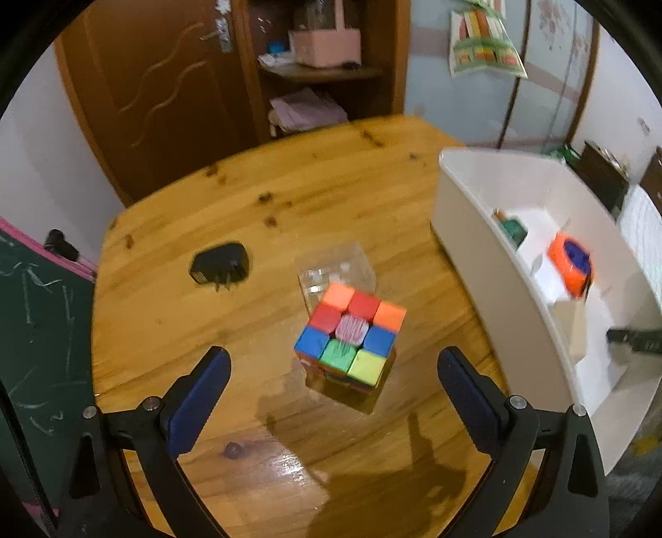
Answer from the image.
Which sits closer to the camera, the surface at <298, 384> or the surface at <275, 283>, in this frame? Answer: surface at <298, 384>
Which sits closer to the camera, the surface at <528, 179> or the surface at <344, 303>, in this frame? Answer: surface at <344, 303>
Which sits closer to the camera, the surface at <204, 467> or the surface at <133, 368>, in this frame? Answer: surface at <204, 467>
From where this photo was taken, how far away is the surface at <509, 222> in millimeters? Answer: 222
